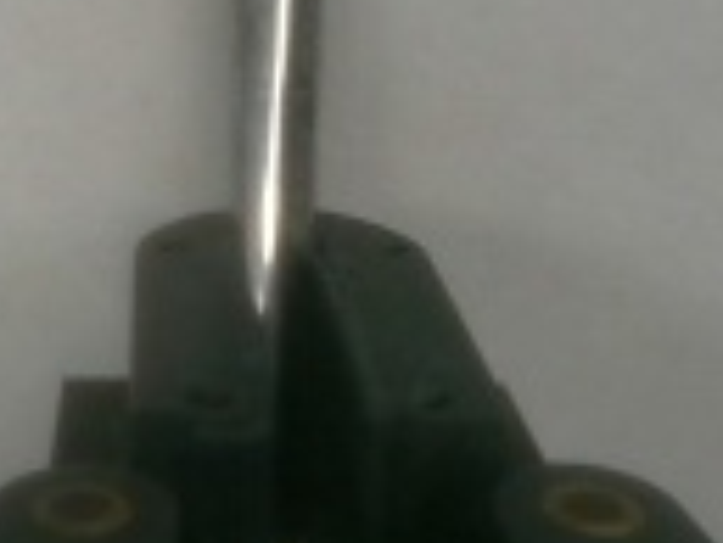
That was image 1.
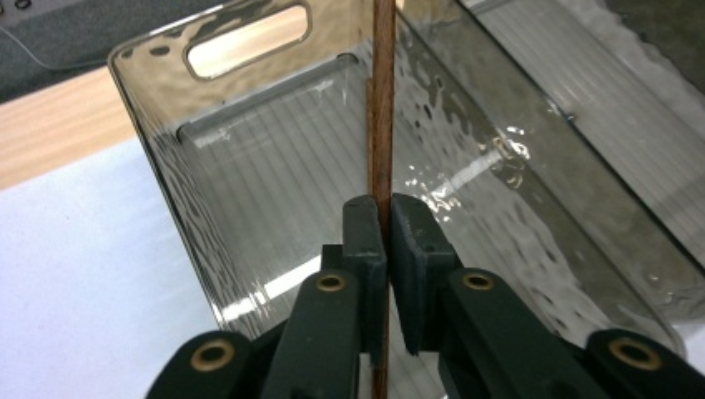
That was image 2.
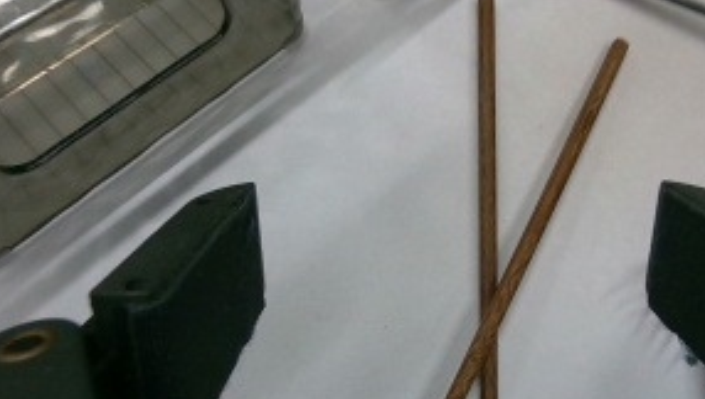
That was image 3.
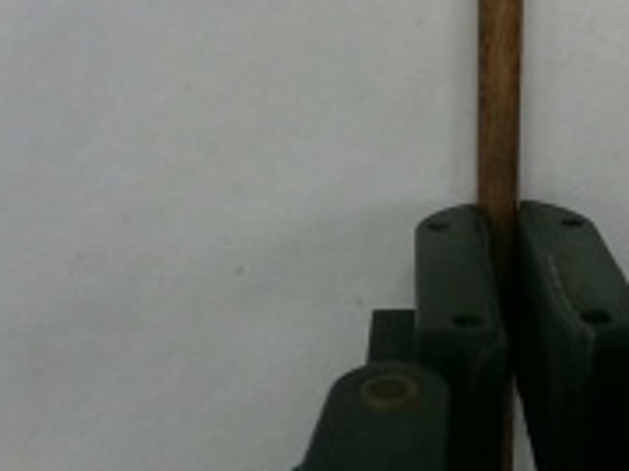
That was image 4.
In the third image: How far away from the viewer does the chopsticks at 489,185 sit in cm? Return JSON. {"value_cm": 20}
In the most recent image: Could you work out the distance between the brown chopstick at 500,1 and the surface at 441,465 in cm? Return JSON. {"value_cm": 7}
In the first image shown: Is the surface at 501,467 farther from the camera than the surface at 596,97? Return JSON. {"value": false}
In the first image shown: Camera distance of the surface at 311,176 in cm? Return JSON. {"value_cm": 11}
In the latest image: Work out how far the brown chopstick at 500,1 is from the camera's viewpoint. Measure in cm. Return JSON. {"value_cm": 10}
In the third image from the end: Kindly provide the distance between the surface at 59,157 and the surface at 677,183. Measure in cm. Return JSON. {"value_cm": 44}
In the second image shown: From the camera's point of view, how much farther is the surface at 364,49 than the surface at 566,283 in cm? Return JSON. {"value_cm": 8}
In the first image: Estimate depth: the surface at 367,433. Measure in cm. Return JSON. {"value_cm": 8}
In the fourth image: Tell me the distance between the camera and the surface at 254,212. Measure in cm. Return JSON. {"value_cm": 11}
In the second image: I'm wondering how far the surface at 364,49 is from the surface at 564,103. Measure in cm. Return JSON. {"value_cm": 16}
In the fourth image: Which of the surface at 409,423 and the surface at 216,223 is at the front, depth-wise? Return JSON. {"value": "surface at 409,423"}
